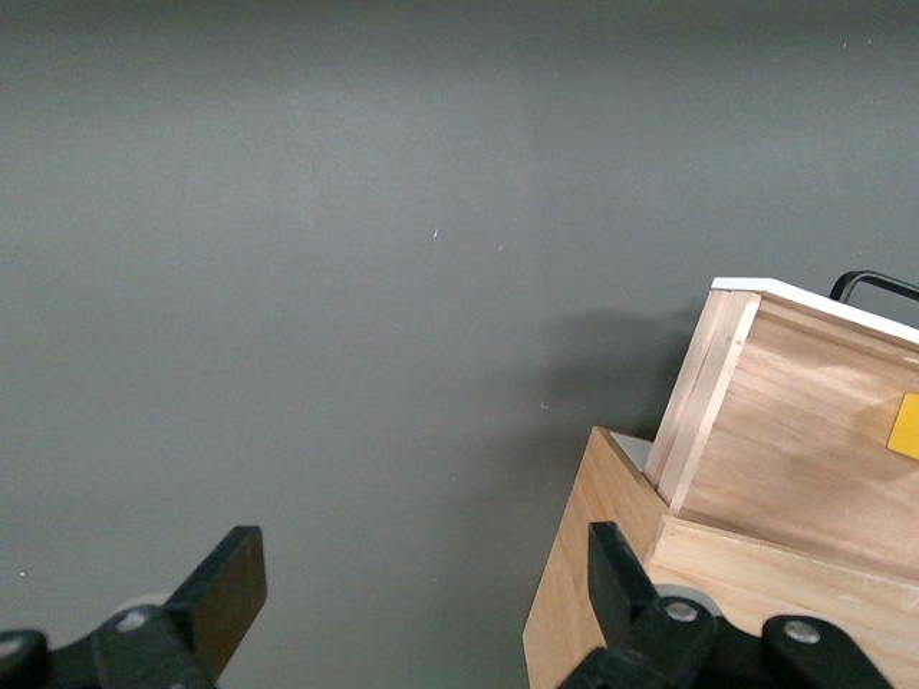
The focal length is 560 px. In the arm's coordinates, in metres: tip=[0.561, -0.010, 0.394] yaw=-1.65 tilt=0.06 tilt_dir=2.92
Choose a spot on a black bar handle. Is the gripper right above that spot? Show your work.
Black bar handle: pixel (840, 293)
Going straight down, the gripper lands at: (457, 353)
Offset right in the image ≈ 0.285 m
Offset up in the image ≈ 0.063 m
Image right, in the arm's axes = (cos(yaw), sin(yaw)) = (cos(-1.65), sin(-1.65)) = (-0.079, -0.997)
Image up, in the arm's axes = (-sin(yaw), cos(yaw)) = (0.997, -0.079)
Move = offset right * image right + offset up * image up = 0.285 * (-0.079, -0.997) + 0.063 * (0.997, -0.079) = (0.040, -0.289) m
Target = tip + move = (0.561, -0.010) + (0.040, -0.289) = (0.601, -0.299) m
Length of the move = sqrt(0.040^2 + (-0.289)^2) = 0.292 m
Lined up (within 0.02 m)? 0.292 >= 0.02, so no
